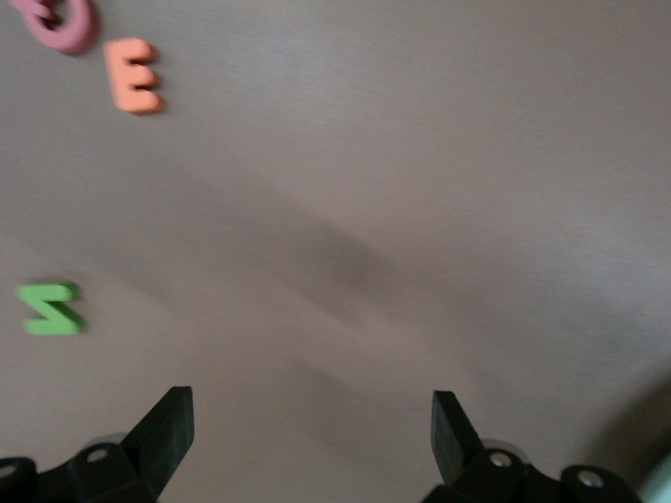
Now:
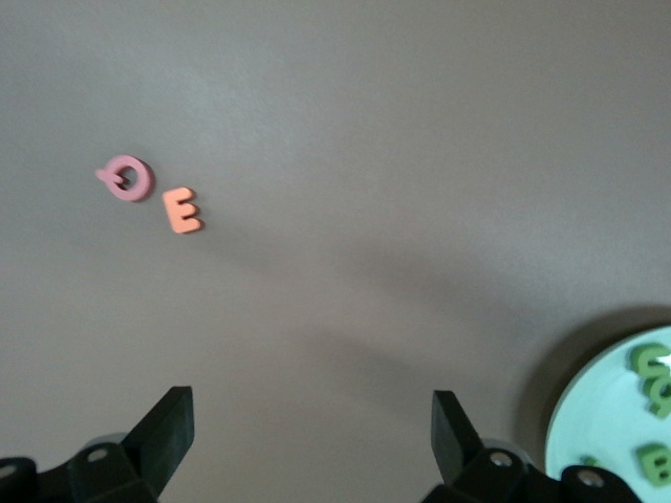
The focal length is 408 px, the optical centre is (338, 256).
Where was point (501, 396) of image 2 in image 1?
[569, 436]
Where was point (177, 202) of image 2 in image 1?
[127, 61]
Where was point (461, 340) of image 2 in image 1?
[527, 344]
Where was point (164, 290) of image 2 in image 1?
[98, 197]
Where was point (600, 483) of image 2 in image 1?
on the gripper
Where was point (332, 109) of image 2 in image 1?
out of view
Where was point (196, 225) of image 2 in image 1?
[153, 104]
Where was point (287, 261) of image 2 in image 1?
[282, 180]
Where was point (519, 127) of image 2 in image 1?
out of view
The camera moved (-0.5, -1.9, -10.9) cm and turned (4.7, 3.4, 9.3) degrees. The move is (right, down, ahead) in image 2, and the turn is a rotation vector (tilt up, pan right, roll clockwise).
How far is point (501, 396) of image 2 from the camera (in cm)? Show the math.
In image 1: (569, 436)
Lens distortion: small
With the camera's turn undone = (569, 436) rotated by (-4.7, -3.4, -9.3) degrees = (574, 432)
Parallax in x = 574 - 501 = 73 px
Pixels from centre = 574 - 338 = 236 px
Depth = (focal length × move right - pixels from centre × move ahead) / parallax = (408 × (-0.5) - 236 × (-10.9)) / 73 = (-204 - (-2572.4)) / 73 = 2368.4 / 73 = 32.4 cm
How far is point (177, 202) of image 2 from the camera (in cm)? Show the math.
In image 1: (127, 61)
Lens distortion: small
With the camera's turn undone = (127, 61) rotated by (-4.7, -3.4, -9.3) degrees = (76, 133)
Parallax in x = 76 - 177 = -101 px
Pixels from centre = 76 - 338 = -262 px
Depth = (focal length × move right - pixels from centre × move ahead) / parallax = (408 × (-0.5) - (-262) × (-10.9)) / (-101) = (-204 - 2855.8) / (-101) = -3059.8 / (-101) = 30.3 cm
